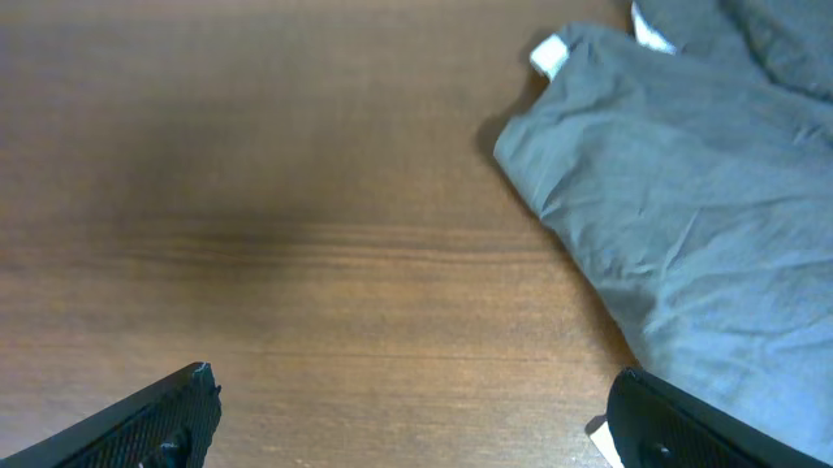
Q1. is the grey garment at <667, 154> more right than the gripper fingers
Answer yes or no.
A1. Yes.

Q2. Advance the TCP 10 centimeters along its approach direction: would it remain short of the grey garment at <667, 154>? Answer yes or no.
A2. Yes.

